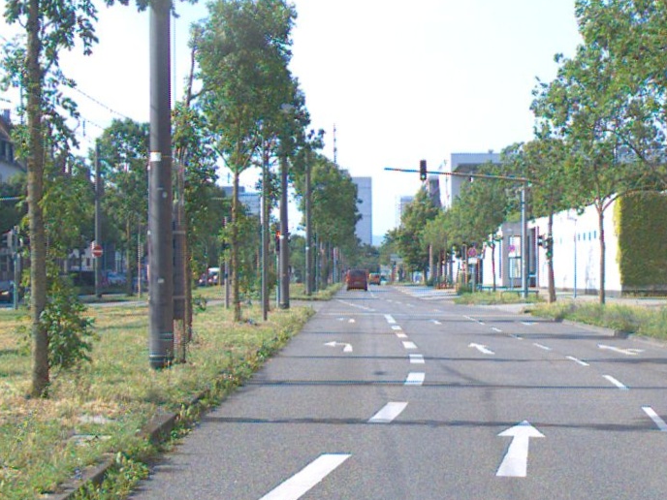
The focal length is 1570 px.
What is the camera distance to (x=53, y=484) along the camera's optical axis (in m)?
10.4

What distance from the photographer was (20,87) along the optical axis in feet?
55.7

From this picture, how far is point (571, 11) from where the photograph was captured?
29.5 metres

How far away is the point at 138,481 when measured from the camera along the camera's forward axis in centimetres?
1155

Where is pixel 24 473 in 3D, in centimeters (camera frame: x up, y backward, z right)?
(-152, -1140, -220)

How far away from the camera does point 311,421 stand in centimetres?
1703

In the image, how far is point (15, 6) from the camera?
16712mm

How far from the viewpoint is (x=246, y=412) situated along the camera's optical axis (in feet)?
59.8

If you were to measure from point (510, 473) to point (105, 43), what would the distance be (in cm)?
696

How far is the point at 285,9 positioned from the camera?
1208 inches

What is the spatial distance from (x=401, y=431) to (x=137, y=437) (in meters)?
4.00

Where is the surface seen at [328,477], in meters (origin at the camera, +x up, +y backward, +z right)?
(-1.71, -12.32, -0.04)

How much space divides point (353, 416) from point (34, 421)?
4101mm

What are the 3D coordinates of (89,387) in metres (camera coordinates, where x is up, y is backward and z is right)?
(-1.67, -20.18, -3.08)

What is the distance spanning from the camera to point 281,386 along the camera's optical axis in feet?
74.6
